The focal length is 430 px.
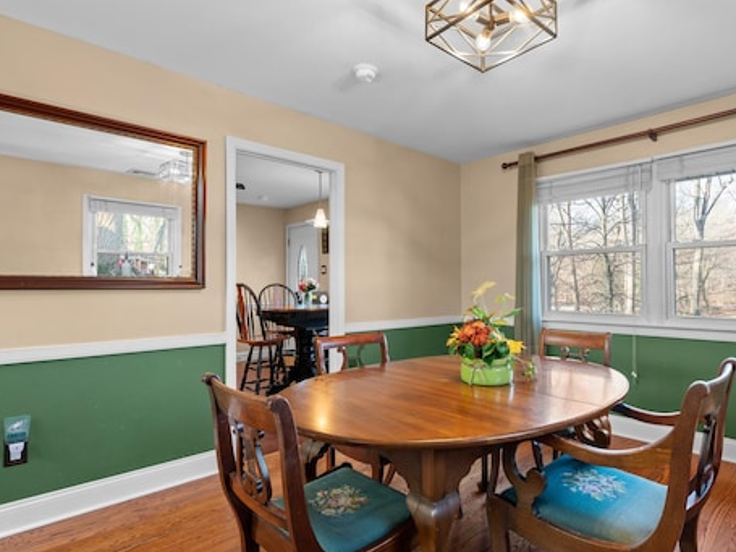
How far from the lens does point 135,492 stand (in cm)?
250

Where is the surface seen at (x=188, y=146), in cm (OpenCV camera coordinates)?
(-106, -78, 275)

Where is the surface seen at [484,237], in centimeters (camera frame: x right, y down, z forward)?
(117, -38, 420)

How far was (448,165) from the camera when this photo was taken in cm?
433

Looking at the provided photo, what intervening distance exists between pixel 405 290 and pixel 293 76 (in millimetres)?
1964

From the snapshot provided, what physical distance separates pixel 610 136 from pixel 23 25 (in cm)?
370

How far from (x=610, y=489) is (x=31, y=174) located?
290 centimetres

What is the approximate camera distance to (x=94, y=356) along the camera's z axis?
245cm

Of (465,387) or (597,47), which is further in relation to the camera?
(597,47)

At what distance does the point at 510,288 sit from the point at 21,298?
3431 mm

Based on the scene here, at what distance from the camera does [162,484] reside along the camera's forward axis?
2.59 meters

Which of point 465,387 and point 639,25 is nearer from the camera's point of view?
point 465,387

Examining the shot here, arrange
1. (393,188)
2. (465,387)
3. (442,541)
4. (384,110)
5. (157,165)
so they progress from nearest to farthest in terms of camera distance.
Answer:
(442,541) < (465,387) < (157,165) < (384,110) < (393,188)

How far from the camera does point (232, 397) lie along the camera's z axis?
116 cm

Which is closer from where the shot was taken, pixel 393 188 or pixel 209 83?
pixel 209 83

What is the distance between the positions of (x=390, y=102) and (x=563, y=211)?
1793mm

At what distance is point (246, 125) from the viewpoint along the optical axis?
118 inches

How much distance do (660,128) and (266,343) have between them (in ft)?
12.6

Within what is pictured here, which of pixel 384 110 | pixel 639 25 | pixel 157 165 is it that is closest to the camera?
pixel 639 25

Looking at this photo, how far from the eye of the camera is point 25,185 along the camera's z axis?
232cm

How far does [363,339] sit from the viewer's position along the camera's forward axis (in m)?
2.42

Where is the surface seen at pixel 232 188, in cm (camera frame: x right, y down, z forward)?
(-86, -56, 293)

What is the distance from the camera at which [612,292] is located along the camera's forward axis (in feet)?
11.0
